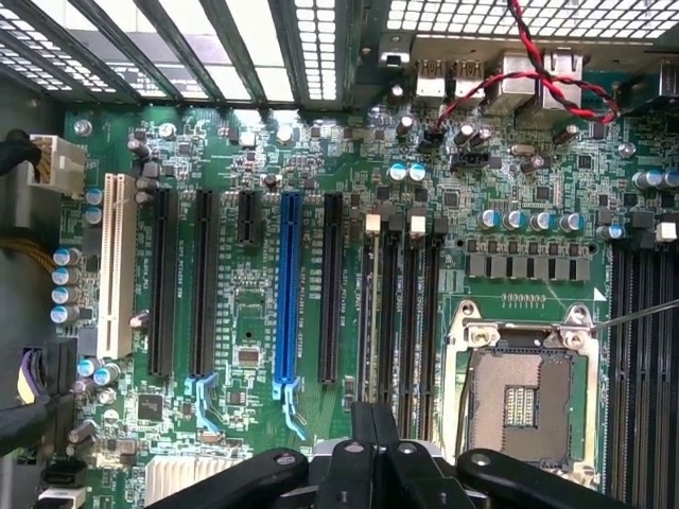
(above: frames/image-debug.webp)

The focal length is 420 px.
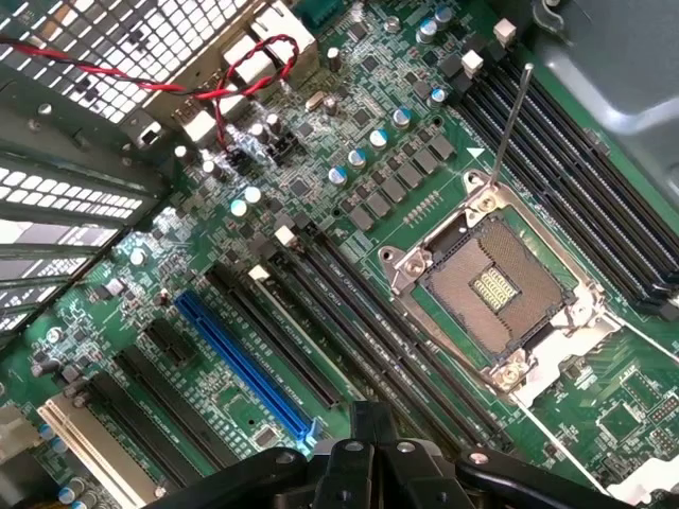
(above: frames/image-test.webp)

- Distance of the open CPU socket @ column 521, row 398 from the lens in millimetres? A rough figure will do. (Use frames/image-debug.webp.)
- 204 millimeters
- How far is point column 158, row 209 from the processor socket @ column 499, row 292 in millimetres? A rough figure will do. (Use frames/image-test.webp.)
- 174 millimeters
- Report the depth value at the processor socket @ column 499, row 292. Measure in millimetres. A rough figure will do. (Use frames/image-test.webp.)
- 205 millimeters
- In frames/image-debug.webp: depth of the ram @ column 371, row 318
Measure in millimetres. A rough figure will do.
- 204 millimeters
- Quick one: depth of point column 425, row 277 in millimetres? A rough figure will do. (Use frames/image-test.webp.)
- 201 millimeters
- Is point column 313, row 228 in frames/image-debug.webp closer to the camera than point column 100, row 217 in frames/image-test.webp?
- no
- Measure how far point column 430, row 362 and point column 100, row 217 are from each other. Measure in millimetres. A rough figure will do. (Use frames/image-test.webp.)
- 162 millimeters
